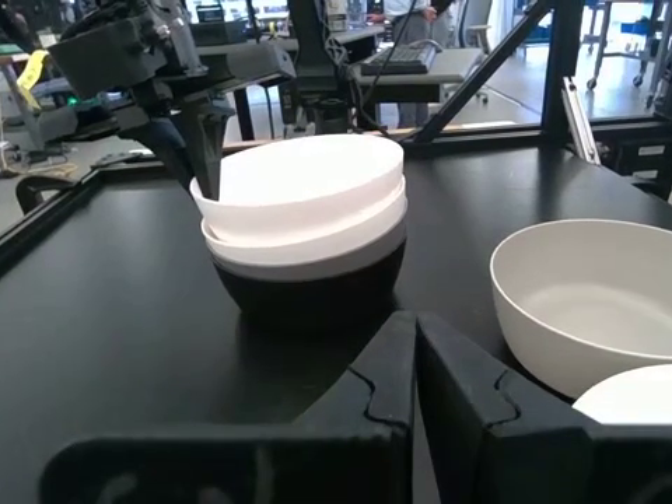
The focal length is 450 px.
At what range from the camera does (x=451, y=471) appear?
0.240ft

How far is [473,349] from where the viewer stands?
81mm

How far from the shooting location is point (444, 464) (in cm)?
7.7

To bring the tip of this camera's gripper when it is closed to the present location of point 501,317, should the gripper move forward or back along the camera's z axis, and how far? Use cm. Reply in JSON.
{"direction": "forward", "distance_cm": 17.2}

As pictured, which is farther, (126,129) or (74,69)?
(126,129)

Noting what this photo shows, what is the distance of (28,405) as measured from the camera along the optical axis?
314mm

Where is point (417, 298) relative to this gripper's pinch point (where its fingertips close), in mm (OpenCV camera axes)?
(50, 19, 266)

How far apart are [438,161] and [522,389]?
649mm

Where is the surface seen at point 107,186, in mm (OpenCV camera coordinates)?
(-335, -96, 694)

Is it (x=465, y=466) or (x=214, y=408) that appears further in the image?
(x=214, y=408)

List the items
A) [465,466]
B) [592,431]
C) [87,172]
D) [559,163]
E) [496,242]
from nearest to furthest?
[592,431] → [465,466] → [496,242] → [559,163] → [87,172]

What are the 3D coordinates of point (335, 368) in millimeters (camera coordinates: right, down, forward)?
(0, 81, 313)

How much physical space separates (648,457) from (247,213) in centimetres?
27.5

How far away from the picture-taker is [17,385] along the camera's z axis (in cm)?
33.2

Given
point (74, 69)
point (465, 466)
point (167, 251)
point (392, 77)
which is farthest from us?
point (392, 77)

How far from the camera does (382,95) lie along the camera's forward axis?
107.6cm

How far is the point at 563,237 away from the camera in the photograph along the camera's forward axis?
337 millimetres

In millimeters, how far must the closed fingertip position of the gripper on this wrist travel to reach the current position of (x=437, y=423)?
29

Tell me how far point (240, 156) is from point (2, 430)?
0.250 meters

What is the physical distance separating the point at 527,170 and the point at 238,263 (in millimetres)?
472

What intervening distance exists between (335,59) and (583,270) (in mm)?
471

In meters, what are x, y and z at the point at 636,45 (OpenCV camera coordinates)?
(2.878, -1.983, 4.092)

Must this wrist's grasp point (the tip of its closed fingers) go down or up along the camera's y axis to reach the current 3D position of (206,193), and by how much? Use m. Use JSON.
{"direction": "up", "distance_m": 0.064}

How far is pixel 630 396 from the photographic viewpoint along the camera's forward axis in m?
0.196

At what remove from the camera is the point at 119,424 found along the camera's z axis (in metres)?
0.290

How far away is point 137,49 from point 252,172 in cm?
13.8

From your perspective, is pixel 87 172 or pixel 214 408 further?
pixel 87 172
